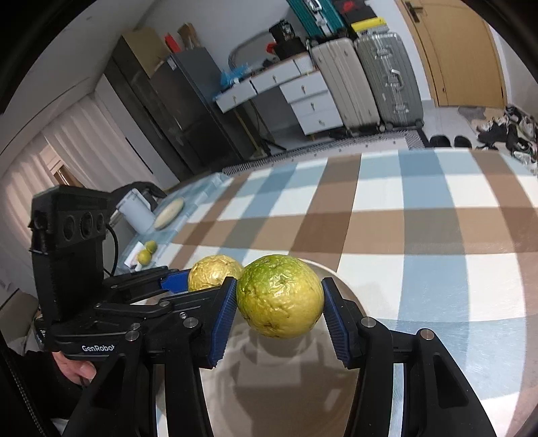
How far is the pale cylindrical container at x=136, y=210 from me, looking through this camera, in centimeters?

Close to 90.6 centimeters.

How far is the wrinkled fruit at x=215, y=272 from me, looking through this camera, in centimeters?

Close to 15.2 centimeters.

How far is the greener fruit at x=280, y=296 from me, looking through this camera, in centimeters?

Close to 9.4 centimeters.

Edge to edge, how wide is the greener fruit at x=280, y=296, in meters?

Somewhere near 0.046 meters.

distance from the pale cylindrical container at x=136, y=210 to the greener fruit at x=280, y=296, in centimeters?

Straight line: 112.0 centimeters.

